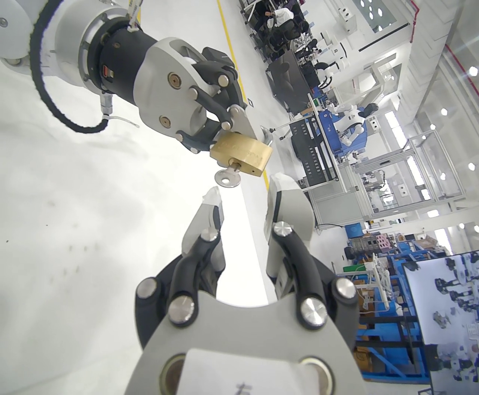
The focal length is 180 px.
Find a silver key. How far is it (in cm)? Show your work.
Position in the image: (226, 178)
Edges: (214, 176), (239, 175)
Span in pixels = √((239 − 214)² + (176 − 175)²) = 25 px
Physical span ≈ 2.2 cm
Distance from the camera = focal length × physical span / span in pixels = 180 × 2.2 / 25 = 15.8 cm
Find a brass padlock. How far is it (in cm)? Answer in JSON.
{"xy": [242, 155], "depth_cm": 15.1}
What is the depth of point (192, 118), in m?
0.146
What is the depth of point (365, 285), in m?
2.254
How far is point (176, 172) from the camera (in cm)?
38.7
